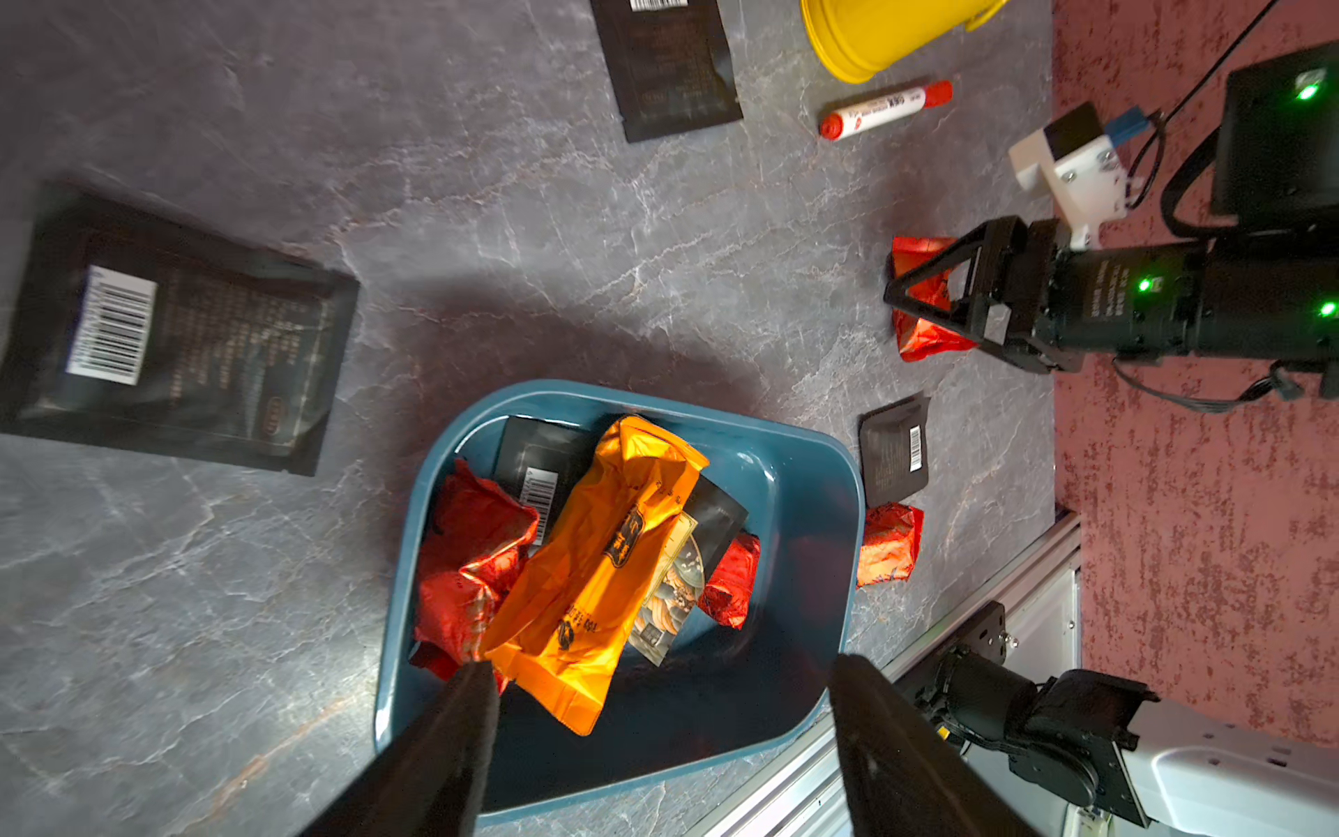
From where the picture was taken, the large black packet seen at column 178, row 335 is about 17.4 cm away.
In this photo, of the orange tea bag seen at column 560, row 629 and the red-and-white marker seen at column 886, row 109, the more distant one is the red-and-white marker.
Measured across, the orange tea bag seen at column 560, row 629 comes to 5.2 cm.
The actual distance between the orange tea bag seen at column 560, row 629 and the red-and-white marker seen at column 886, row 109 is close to 38.1 cm.
